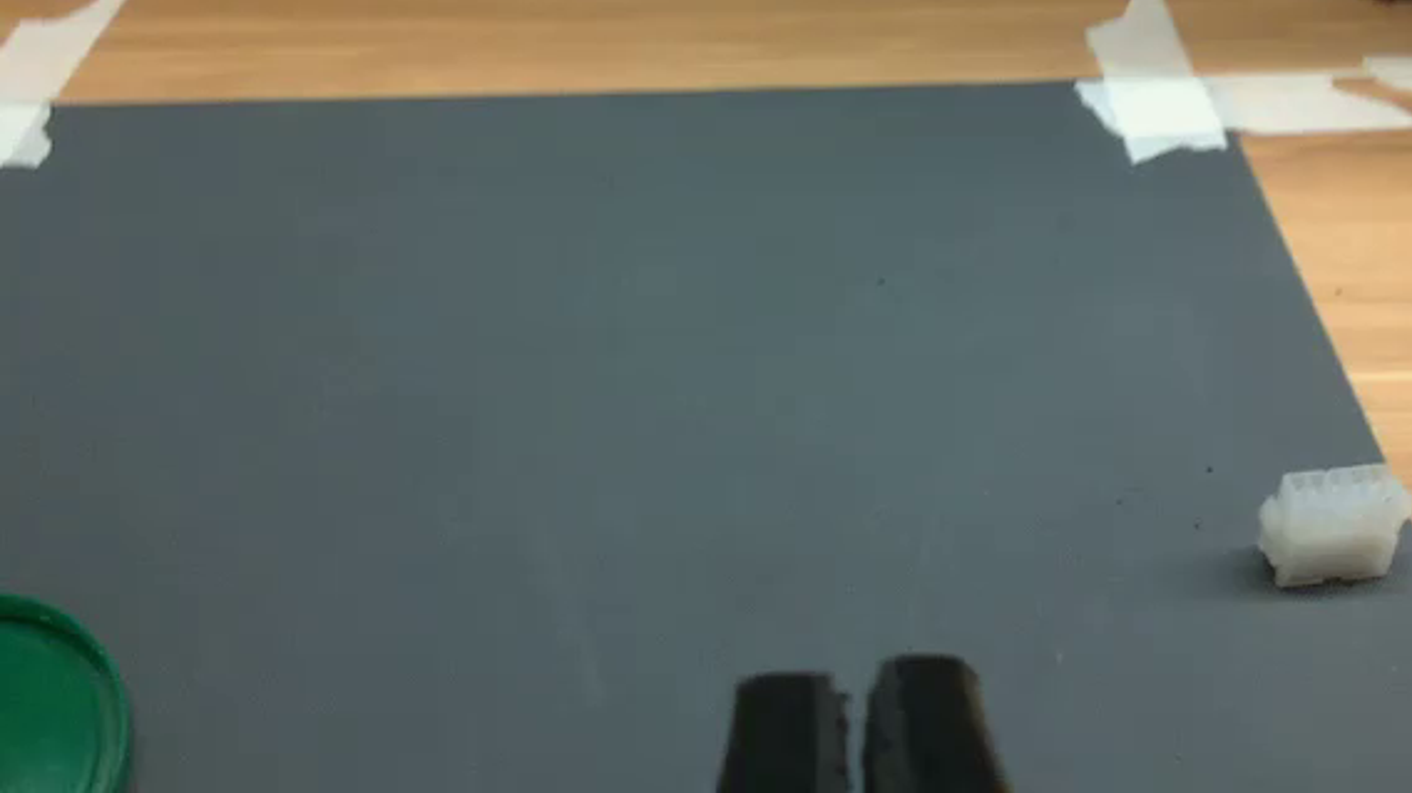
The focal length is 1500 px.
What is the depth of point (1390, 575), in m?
0.329
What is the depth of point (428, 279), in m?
0.404
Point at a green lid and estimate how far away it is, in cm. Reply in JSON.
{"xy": [48, 724], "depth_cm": 29.8}
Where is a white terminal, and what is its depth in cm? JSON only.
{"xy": [1328, 525], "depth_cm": 31.7}
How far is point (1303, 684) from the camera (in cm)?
30.8
